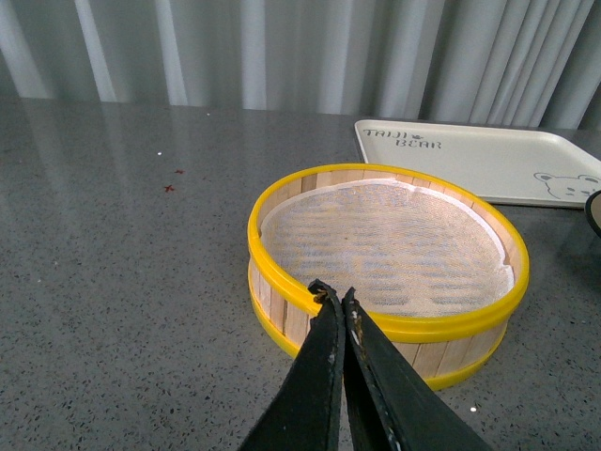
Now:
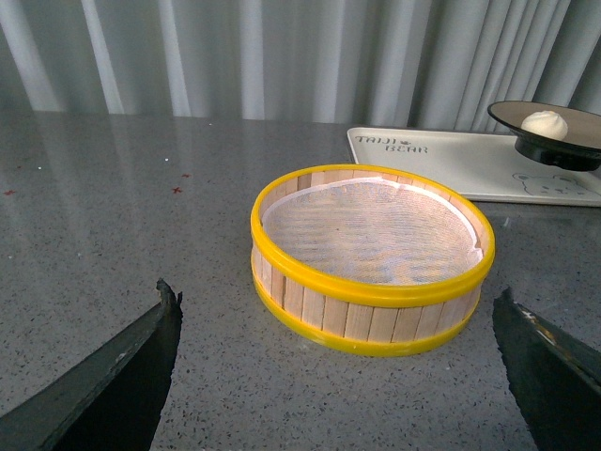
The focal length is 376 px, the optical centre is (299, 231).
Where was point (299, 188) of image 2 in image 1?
[303, 190]
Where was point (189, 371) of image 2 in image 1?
[173, 411]
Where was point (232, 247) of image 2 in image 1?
[227, 256]
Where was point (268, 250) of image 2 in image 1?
[266, 268]
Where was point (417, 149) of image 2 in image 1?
[430, 144]
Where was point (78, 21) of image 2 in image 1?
[65, 0]
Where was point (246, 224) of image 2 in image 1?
[244, 229]
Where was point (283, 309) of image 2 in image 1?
[283, 335]
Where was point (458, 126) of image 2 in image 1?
[473, 118]
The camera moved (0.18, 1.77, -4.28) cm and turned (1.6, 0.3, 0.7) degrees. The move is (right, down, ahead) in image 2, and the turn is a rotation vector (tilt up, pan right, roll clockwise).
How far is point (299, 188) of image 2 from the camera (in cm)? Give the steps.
Same point in image 1: (303, 190)
Lens distortion: small
With the camera's turn undone = (303, 190) rotated by (-1.6, -0.3, -0.7) degrees = (301, 201)
Shift in y = 201 - 188 = 13 px
Pixels from centre = 201 - 231 = -30 px
Depth = (focal length * move down - pixels from centre * move ahead) / shift = (376 * 1.77 - (-30) * (-4.28)) / 13 = (665.52 - 128.4) / 13 = 537.12 / 13 = 41.3 cm
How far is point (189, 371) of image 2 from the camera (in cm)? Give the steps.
Same point in image 1: (173, 411)
Lens distortion: small
With the camera's turn undone = (173, 411) rotated by (-1.6, -0.3, -0.7) degrees = (171, 426)
Shift in y = 426 - 371 = 55 px
Pixels from centre = 426 - 231 = 195 px
Depth = (focal length * move down - pixels from centre * move ahead) / shift = (376 * 1.77 - 195 * (-4.28)) / 55 = (665.52 - (-834.6)) / 55 = 1500.12 / 55 = 27.3 cm
